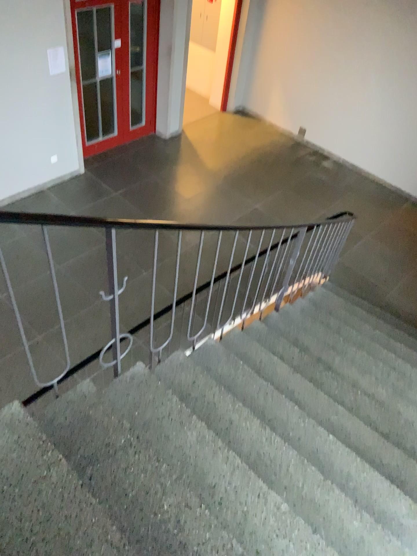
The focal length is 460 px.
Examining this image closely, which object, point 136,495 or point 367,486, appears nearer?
point 136,495

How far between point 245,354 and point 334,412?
631 mm

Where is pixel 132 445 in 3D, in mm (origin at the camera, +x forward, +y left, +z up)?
(1846, 301, -693)

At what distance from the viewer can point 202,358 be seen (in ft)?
8.81

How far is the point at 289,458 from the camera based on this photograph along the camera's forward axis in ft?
7.21

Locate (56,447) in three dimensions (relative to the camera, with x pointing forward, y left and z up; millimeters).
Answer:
(1682, 551, -639)

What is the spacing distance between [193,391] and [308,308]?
201cm

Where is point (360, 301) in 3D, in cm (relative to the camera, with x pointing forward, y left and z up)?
(492, -163, -32)

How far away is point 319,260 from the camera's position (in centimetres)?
417

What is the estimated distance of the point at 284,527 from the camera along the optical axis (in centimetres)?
180

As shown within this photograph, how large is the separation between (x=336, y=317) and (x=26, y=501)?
3.25 m

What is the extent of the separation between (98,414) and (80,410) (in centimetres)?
7

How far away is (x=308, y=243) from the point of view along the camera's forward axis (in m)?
3.80

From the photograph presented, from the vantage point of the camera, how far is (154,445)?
1902 millimetres

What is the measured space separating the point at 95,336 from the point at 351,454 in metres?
2.79

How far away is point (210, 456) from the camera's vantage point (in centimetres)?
199

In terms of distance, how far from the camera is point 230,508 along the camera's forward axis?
1.81 metres

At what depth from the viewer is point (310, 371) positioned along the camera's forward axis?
3.09m

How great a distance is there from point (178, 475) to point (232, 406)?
619mm
